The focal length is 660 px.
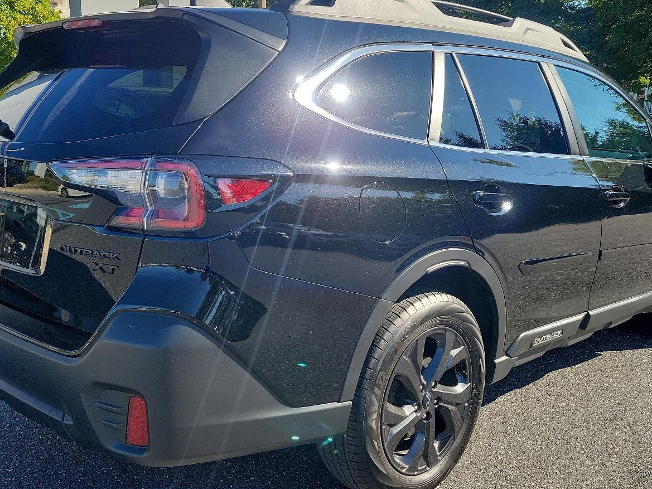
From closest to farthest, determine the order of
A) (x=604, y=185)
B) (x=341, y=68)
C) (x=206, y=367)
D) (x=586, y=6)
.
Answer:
1. (x=206, y=367)
2. (x=341, y=68)
3. (x=604, y=185)
4. (x=586, y=6)

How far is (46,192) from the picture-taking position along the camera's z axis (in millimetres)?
2006

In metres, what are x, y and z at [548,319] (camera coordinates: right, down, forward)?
(1.05, 0.36, 3.15)

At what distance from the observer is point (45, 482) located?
8.34 feet

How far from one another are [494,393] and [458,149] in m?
1.60

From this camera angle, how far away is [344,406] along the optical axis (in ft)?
7.24

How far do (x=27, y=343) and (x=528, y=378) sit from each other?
2838 mm

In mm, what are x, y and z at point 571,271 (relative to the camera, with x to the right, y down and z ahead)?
(1169, 131, 3166)

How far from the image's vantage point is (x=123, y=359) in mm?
1816

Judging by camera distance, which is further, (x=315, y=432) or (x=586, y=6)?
(x=586, y=6)

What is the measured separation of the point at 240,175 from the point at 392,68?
915 millimetres

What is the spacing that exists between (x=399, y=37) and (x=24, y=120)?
4.62 ft

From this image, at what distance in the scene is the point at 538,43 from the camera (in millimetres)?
3386

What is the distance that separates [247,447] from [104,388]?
18.7 inches

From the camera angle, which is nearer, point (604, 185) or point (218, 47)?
point (218, 47)

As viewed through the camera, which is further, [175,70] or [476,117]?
[476,117]

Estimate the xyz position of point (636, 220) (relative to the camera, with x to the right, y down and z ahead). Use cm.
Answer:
(166, -13, 357)

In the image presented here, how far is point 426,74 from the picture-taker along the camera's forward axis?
8.78 ft

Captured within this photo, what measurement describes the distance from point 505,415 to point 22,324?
91.3 inches

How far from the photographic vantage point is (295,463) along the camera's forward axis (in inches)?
110

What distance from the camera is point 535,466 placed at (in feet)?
9.25

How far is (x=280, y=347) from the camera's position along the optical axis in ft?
6.59

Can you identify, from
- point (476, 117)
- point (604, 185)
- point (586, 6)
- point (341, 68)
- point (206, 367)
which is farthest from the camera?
point (586, 6)
